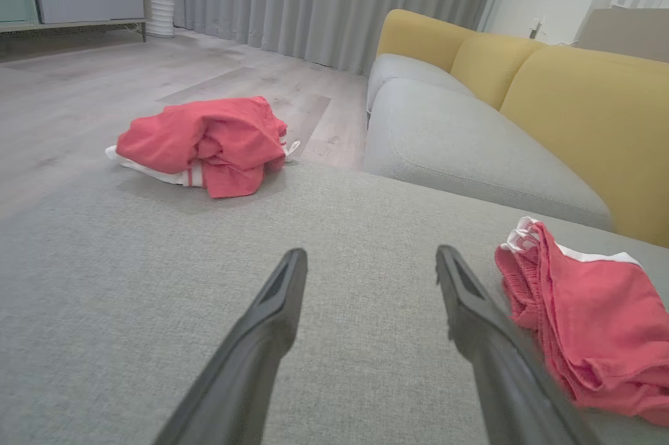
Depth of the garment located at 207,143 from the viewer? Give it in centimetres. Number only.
30.7
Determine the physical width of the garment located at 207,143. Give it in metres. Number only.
0.079
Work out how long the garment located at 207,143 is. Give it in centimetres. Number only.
18.5
